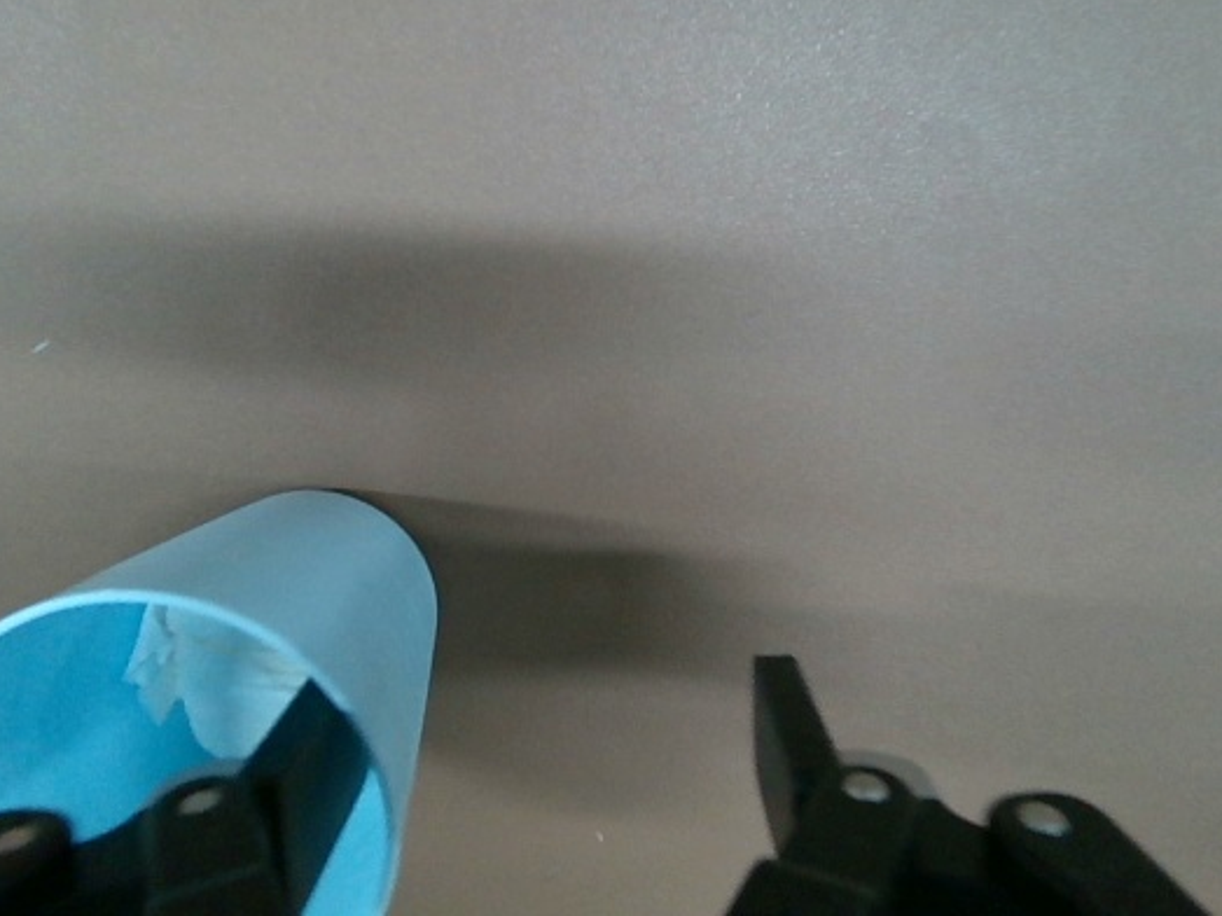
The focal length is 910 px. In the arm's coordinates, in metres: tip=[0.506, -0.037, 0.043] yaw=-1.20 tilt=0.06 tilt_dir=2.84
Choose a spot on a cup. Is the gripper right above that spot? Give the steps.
Cup: at (265, 611)
Where the gripper would land: (580, 578)
Offset right in the picture ≈ -0.045 m
Offset up in the picture ≈ 0.023 m (as if seen from straight overhead; perspective puts the point's pixel below the landing spot)
Picture right, in the arm's axes = (cos(yaw), sin(yaw)) = (cos(-1.20), sin(-1.20)) = (0.362, -0.932)
Picture up, in the arm's axes = (-sin(yaw), cos(yaw)) = (0.932, 0.362)
Move = offset right · picture right + offset up · picture up = -0.045 · (0.362, -0.932) + 0.023 · (0.932, 0.362) = (0.005, 0.050) m
Goal = tip + move = (0.506, -0.037) + (0.005, 0.050) = (0.511, 0.013) m
Distance to move = √(0.005² + 0.050²) = 0.050 m
Lined up (within 0.02 m)? 0.050 ≥ 0.02, so no
